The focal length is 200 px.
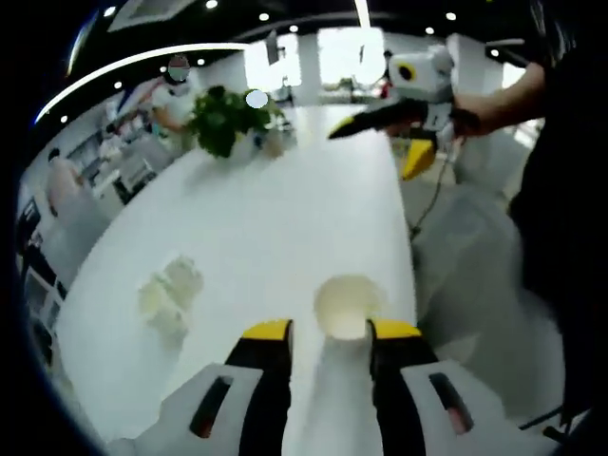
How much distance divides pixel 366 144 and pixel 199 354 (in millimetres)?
832

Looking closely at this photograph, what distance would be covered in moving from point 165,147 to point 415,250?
2.655 m

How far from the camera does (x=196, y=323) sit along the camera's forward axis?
26.6 cm

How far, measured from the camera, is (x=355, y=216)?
42.8 centimetres

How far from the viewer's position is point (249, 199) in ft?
1.674

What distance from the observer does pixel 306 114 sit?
1.316 metres

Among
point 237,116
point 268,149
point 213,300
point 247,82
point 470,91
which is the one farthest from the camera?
point 247,82

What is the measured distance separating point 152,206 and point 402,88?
866 millimetres

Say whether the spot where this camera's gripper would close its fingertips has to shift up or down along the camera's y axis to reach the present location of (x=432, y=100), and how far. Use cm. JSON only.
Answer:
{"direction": "up", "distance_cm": 21.2}

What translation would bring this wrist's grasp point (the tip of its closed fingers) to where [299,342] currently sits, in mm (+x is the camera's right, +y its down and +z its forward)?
(-31, 99, 125)

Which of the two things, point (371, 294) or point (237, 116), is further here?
point (237, 116)

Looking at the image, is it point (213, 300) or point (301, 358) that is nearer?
point (301, 358)

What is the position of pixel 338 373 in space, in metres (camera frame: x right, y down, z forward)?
(0.018, 0.180, 0.214)

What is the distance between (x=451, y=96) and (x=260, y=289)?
40.6 cm

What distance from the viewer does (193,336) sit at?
24.8 cm

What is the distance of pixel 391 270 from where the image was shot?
1.059ft

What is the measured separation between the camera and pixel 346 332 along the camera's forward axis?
164 millimetres

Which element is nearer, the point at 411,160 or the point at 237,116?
the point at 411,160

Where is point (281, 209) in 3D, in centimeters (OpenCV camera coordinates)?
(-10.0, -5.7, 46.5)

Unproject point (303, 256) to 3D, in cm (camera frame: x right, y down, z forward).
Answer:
(-3.7, 4.2, 35.8)

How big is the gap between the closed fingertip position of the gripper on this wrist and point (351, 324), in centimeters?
6.3

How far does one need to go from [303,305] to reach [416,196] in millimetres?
1011

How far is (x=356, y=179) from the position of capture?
542mm

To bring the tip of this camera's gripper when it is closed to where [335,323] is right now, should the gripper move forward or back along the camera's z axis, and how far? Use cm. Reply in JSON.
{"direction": "forward", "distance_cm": 4.8}

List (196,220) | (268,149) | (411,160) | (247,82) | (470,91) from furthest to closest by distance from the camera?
1. (247,82)
2. (470,91)
3. (268,149)
4. (196,220)
5. (411,160)

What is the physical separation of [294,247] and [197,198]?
427mm

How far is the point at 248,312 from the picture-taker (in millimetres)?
285
